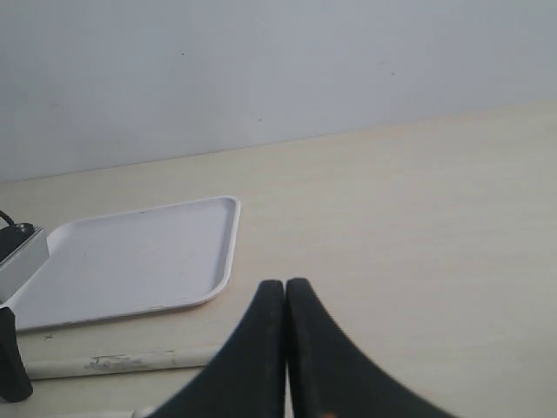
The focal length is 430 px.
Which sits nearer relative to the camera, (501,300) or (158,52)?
(501,300)

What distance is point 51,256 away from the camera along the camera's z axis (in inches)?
20.77

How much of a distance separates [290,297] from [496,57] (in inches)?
25.14

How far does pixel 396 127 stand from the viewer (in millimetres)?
671

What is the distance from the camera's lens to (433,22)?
0.595 m

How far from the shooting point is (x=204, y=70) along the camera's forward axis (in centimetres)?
65.1

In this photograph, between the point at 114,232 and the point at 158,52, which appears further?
the point at 158,52

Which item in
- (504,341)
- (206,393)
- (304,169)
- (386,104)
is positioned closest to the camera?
(206,393)

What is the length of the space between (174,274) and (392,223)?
24.0 cm

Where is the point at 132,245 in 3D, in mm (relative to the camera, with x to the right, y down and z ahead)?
(-173, 64, 516)

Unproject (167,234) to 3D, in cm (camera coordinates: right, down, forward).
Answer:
(-13.3, 5.2, 52.1)

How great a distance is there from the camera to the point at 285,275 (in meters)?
0.425

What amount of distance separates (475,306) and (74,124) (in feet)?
2.134

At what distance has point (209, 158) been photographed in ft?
2.304

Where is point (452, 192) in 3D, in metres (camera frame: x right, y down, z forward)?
(0.200, 0.001, 0.494)

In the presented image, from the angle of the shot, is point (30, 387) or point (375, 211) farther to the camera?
point (375, 211)

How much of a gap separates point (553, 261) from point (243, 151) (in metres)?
0.457

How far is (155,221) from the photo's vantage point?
1.819 ft

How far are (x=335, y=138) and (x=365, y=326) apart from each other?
0.375m

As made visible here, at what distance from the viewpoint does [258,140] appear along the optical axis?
28.08 inches

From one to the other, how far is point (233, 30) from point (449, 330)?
0.481 m

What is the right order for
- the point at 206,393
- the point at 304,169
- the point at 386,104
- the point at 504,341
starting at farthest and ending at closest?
the point at 386,104
the point at 304,169
the point at 504,341
the point at 206,393

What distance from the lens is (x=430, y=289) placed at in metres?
0.376
